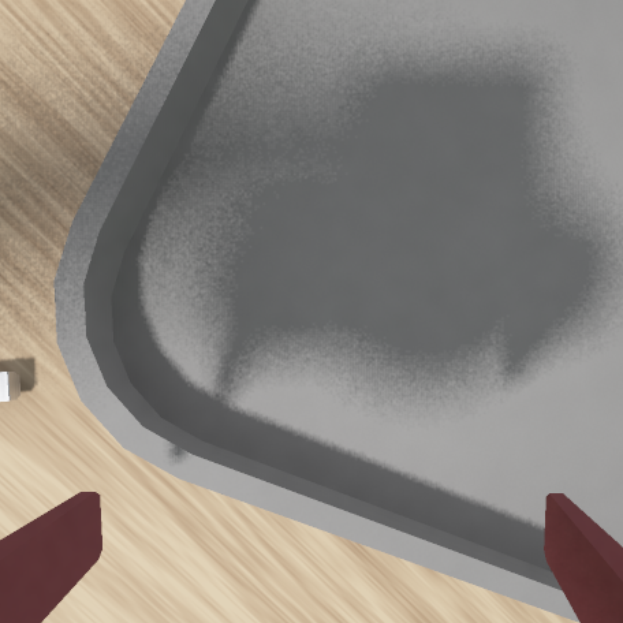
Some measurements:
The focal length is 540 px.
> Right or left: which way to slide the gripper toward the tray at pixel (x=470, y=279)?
Right, I think.
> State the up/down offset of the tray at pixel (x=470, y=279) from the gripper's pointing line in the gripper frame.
Roughly 0.045 meters up.
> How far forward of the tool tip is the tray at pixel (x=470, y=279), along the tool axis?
Still 0.086 meters.
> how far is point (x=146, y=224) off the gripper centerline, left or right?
0.059 meters left to line up with point (x=146, y=224).
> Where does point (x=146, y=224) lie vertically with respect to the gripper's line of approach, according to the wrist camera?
Point (x=146, y=224) is 0.061 meters up.
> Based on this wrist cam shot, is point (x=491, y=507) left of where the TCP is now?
No.
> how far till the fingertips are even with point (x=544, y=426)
0.082 meters along the approach axis.
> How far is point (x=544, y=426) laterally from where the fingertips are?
From here, 0.068 meters right.
